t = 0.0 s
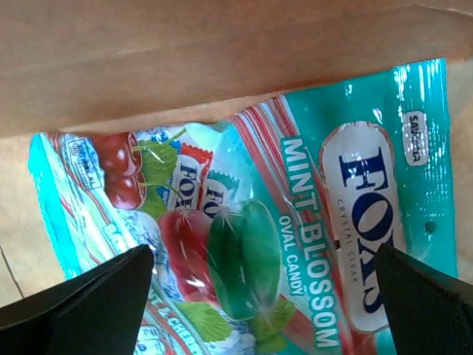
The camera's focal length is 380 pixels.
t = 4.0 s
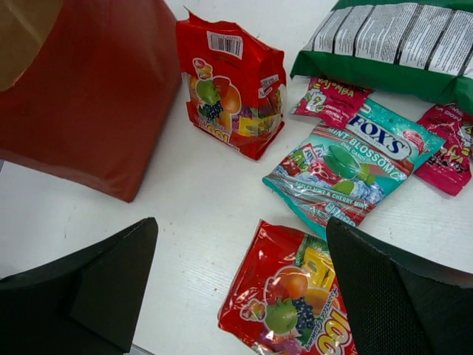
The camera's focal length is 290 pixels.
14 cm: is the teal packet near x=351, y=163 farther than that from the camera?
Yes

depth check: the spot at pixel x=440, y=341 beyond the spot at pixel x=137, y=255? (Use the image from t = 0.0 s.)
No

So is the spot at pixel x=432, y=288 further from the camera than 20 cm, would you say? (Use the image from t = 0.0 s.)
No

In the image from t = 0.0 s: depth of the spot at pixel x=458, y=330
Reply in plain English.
Its depth is about 8.0 cm.

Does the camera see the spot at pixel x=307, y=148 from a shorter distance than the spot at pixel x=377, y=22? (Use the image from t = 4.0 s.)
No

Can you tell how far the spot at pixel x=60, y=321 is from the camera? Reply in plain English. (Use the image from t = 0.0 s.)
Looks like 8.5 cm.

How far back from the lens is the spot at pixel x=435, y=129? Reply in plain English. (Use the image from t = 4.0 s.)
That's 33.9 cm.

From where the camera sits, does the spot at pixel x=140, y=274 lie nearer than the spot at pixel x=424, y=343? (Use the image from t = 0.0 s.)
No

